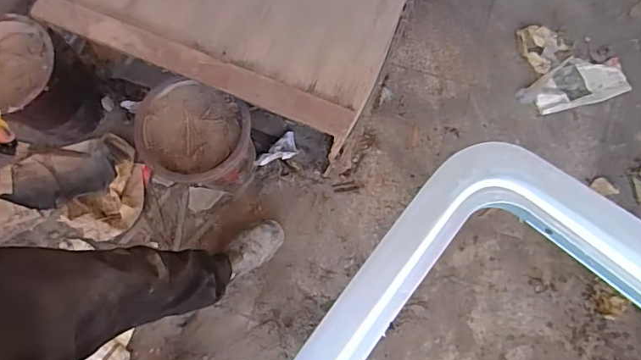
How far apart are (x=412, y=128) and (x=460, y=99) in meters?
0.169

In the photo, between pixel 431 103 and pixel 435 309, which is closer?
pixel 435 309

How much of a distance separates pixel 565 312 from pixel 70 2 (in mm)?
1396

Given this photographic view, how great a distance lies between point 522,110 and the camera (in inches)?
53.82

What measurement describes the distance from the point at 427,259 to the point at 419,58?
3.014 ft

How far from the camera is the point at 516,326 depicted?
123.9 centimetres

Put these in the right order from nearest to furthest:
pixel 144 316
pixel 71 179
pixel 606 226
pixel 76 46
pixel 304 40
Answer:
pixel 606 226
pixel 144 316
pixel 304 40
pixel 76 46
pixel 71 179

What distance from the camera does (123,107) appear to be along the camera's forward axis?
1.374 meters

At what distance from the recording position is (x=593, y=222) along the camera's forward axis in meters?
0.649

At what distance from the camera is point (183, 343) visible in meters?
1.239

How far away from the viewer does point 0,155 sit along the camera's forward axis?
0.577 meters

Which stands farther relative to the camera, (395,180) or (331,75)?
(395,180)

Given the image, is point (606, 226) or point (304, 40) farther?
point (304, 40)

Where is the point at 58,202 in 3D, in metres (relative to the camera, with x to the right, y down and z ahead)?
(-0.723, 0.063, 1.319)

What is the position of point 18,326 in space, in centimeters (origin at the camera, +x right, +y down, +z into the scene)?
(-35.0, 17.0, 55.6)

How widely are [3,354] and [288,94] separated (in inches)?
23.90

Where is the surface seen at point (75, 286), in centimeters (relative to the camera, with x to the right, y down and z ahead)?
(-32.4, 14.1, 63.3)

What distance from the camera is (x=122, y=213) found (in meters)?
1.306

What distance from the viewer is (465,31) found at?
4.735 feet

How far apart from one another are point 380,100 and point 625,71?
72.4 cm

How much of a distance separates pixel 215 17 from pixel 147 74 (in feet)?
1.632

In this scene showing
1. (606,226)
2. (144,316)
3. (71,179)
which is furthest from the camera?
(71,179)

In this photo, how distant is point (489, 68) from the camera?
1.411m
